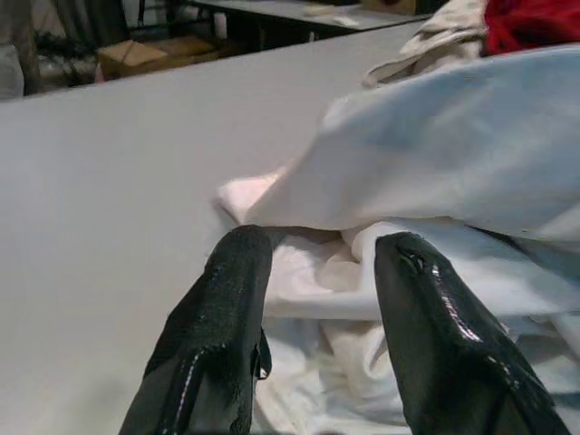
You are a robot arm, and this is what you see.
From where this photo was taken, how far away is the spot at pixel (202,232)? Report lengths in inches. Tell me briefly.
9.0 in or so.

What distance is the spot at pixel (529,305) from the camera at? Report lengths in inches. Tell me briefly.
About 6.4 in.

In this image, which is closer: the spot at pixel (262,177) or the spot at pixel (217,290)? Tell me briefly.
The spot at pixel (217,290).

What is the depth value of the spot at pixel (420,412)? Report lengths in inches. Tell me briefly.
2.8 in from the camera.

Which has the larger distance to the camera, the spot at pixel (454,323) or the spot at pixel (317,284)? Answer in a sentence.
The farther one is the spot at pixel (317,284).

